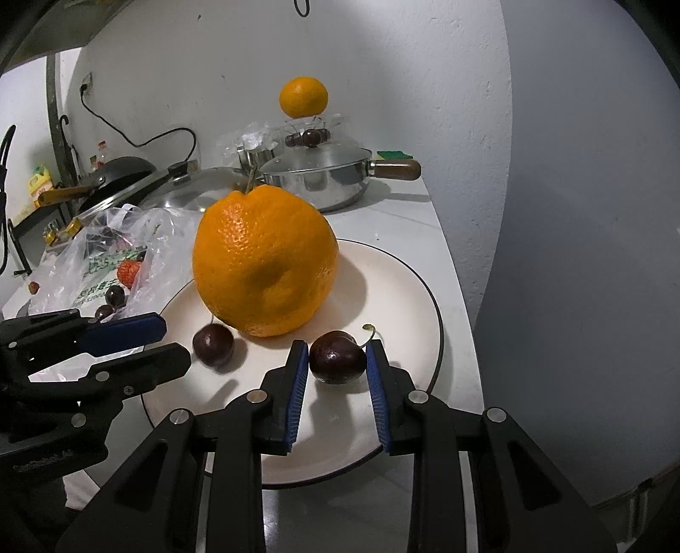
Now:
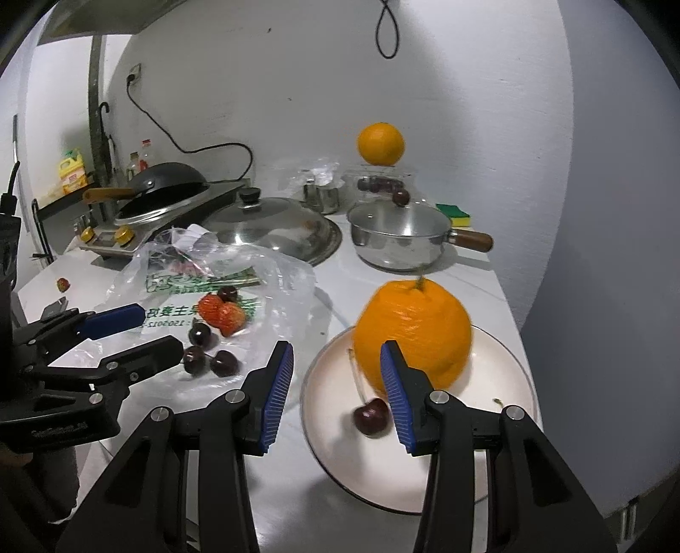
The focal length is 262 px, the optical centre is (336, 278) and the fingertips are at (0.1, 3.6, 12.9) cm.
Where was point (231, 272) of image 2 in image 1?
[149, 237]
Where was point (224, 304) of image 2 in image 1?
[133, 264]
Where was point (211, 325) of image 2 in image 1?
[125, 286]
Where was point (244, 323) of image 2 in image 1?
[142, 274]
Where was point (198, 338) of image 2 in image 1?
[111, 298]
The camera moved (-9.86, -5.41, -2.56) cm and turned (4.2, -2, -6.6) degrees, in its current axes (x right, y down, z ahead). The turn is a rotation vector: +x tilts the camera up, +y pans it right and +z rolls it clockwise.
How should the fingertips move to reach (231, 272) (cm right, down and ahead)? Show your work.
Same point in image 1: (149, 237)
Lens distortion: too large to triangulate
Estimated depth ~ 32.7 cm
Right of the camera ~ -13.8 cm
Down from the camera ~ -0.8 cm
Offset = (right, down, depth) - fingertips = (-13.8, -0.8, 32.7) - (0.1, 3.6, 12.9) = (-13.9, -4.4, 19.8) cm
Between the fingers? no
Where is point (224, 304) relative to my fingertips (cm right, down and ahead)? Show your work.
Same point in image 1: (133, 264)
Lens distortion: too large to triangulate
Estimated depth ~ 27.2 cm
Right of the camera ~ -12.4 cm
Down from the camera ~ 3.0 cm
Offset = (right, down, depth) - fingertips = (-12.4, 3.0, 27.2) - (0.1, 3.6, 12.9) = (-12.5, -0.6, 14.3) cm
Between the fingers? no
